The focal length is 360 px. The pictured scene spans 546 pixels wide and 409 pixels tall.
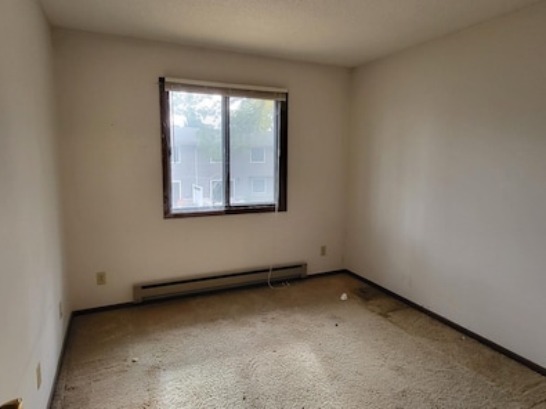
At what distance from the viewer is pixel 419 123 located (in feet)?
9.55

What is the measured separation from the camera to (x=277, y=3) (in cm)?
217

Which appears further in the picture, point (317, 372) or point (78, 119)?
point (78, 119)

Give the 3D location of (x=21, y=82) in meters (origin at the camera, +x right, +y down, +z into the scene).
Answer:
(-1.14, -0.55, 1.67)

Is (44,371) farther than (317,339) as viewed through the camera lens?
No

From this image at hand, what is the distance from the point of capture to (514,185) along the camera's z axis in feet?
7.38

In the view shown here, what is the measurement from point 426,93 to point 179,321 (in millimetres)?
2630

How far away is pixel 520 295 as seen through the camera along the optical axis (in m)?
2.26

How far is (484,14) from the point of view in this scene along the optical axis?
7.40ft

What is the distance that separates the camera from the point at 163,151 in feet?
10.0

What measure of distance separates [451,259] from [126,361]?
2.37m

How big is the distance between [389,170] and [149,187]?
6.89ft

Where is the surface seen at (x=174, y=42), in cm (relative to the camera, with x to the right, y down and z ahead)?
(-79, -131, 295)

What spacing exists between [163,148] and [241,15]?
4.07 feet

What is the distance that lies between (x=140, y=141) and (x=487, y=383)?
2.92m

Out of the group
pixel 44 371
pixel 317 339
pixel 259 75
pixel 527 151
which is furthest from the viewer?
pixel 259 75

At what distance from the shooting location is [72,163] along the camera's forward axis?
110 inches

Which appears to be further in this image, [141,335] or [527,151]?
[141,335]

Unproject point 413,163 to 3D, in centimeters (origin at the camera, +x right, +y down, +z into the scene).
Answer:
(117, -34, 299)

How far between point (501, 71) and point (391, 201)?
4.39 feet

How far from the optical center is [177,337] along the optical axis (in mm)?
2599

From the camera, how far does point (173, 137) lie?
3.11m

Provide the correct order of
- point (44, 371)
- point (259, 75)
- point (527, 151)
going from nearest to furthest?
point (44, 371) < point (527, 151) < point (259, 75)
